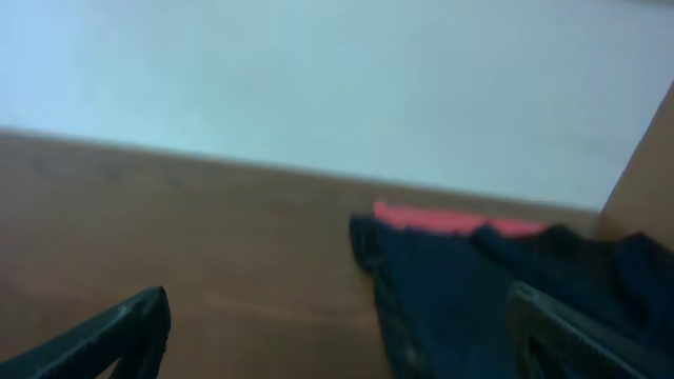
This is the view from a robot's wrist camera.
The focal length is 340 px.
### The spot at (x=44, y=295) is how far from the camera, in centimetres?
About 31.1 centimetres

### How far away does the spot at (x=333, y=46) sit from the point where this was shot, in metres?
About 0.539 metres

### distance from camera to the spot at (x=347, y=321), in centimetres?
About 33.4 centimetres

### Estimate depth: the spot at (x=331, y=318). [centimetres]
About 33.6 centimetres

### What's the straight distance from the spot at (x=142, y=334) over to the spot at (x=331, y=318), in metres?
About 0.272 metres

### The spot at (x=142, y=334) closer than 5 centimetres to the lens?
No

